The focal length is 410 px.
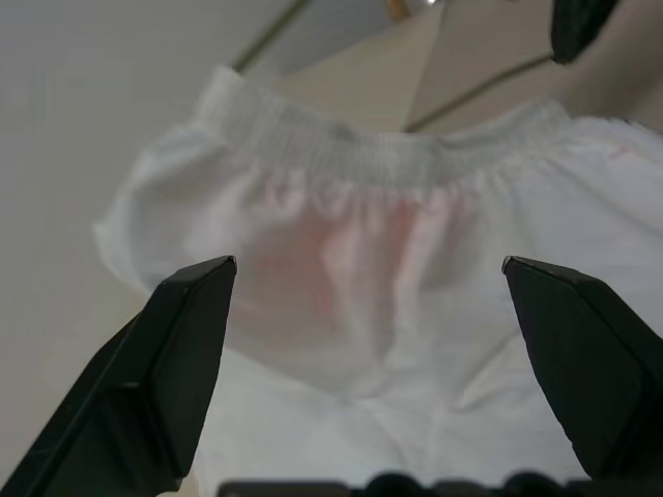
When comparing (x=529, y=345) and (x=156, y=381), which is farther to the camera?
(x=529, y=345)

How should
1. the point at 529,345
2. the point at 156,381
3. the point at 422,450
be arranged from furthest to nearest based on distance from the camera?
the point at 422,450, the point at 529,345, the point at 156,381

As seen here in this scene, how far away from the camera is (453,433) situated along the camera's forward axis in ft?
0.756

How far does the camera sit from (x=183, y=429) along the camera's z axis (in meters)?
0.071

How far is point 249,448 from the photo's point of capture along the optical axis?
1.013ft

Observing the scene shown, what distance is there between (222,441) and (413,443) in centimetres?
16.9

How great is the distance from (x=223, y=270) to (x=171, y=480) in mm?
42

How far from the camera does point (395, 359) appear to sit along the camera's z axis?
0.280 meters

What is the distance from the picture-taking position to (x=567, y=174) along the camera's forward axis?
0.294 meters

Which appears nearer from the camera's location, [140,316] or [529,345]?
[140,316]

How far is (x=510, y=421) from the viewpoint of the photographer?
21.6 centimetres

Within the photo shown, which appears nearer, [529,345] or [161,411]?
[161,411]

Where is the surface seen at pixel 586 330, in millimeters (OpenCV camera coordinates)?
(46, 15, 73)

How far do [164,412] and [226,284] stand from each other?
0.036 m

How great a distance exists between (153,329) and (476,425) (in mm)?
211

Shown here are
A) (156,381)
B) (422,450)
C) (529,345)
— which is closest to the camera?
(156,381)

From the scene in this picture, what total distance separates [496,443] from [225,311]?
18.6 centimetres

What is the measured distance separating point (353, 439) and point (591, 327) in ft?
0.727

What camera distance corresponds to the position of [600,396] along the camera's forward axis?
0.069m

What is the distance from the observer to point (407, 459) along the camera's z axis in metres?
0.235

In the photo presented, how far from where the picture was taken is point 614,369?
2.59 inches

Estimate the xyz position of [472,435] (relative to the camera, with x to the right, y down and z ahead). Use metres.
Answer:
(0.078, 0.103, 0.224)

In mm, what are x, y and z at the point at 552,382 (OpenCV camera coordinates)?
(46, 28, 84)
